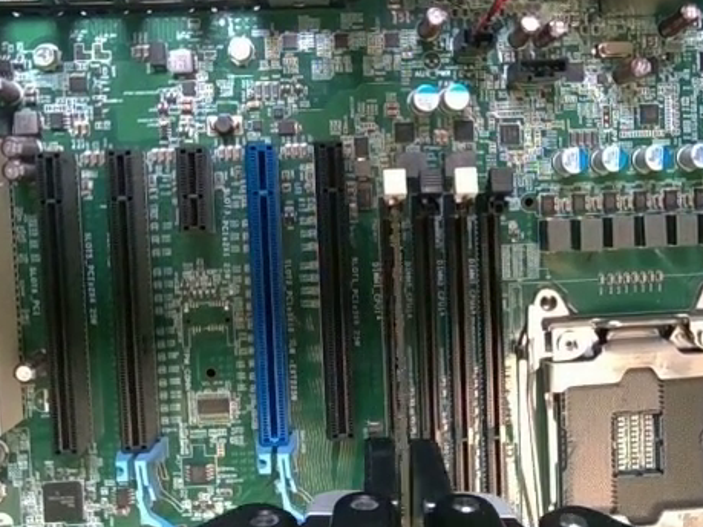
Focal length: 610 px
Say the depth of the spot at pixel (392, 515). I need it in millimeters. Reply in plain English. The spot at pixel (392, 515) appears at a camera distance of 100 mm.
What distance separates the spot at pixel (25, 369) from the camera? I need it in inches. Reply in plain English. From where the picture was taken, the spot at pixel (25, 369) is about 6.9 in away.
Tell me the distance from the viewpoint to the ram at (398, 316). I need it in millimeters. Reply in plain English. From where the picture was taken, the ram at (398, 316) is about 190 mm away.
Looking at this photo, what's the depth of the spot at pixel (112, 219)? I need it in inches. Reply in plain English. The spot at pixel (112, 219) lies at roughly 7.0 in from the camera.
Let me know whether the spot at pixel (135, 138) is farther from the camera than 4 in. yep
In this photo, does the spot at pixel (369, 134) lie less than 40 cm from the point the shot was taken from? yep
